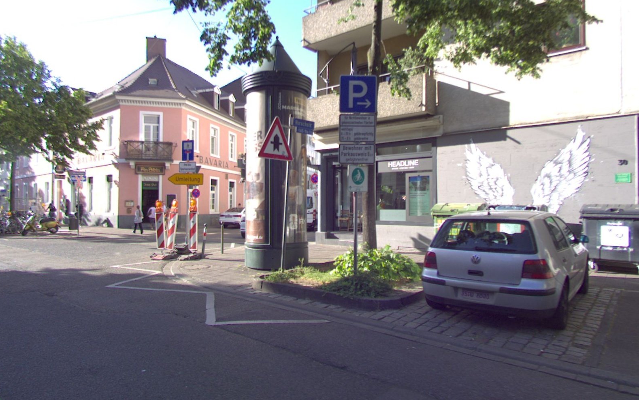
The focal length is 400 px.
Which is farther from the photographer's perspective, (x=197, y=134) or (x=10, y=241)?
(x=197, y=134)

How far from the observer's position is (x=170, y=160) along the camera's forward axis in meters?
25.5

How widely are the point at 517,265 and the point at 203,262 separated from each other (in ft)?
25.4

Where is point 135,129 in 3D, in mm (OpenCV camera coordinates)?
(-11936, -4466, 25516)

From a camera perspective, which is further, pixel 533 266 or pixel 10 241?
pixel 10 241

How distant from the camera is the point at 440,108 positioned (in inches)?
482

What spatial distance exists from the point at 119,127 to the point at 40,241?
385 inches

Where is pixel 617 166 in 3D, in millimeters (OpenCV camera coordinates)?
(6776, -747, 9657)

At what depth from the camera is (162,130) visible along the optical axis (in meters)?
26.0

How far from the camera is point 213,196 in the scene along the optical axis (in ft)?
102

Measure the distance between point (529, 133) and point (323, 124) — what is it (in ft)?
20.1

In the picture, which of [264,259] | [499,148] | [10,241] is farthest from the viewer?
[10,241]

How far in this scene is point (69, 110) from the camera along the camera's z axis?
24.4 metres

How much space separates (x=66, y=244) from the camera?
1677 centimetres

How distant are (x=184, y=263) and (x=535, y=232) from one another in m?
8.40

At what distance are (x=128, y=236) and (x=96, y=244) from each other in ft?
15.8

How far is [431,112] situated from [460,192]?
2429mm

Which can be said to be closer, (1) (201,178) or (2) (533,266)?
(2) (533,266)

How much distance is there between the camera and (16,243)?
17134 mm

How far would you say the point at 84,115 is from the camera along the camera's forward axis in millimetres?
24376

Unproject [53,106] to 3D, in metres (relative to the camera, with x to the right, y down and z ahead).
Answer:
(-16.33, -5.59, 23.76)

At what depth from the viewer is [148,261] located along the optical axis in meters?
10.6

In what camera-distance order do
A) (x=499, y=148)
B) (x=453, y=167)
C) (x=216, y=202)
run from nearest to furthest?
(x=499, y=148) < (x=453, y=167) < (x=216, y=202)
